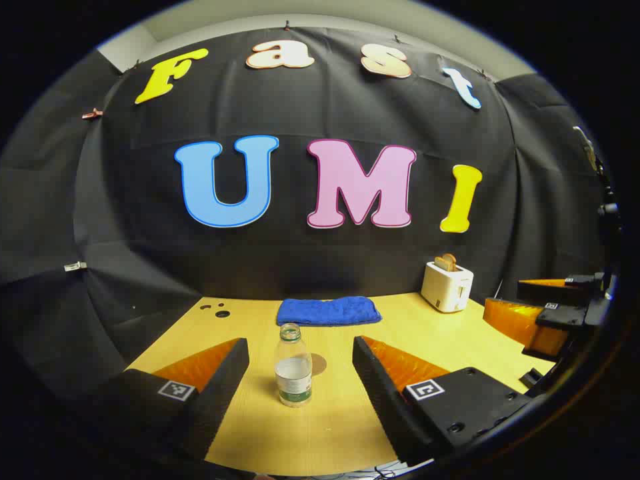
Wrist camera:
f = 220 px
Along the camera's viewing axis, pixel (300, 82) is 44.9 centimeters out.
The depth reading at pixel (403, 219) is 61.8 centimeters.
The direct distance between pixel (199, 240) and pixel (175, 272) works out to 17.1 centimeters.
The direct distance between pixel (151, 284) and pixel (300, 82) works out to 87.4 centimeters.
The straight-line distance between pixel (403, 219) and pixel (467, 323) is 45.1 centimeters.
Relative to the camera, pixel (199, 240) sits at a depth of 55.1 centimeters.
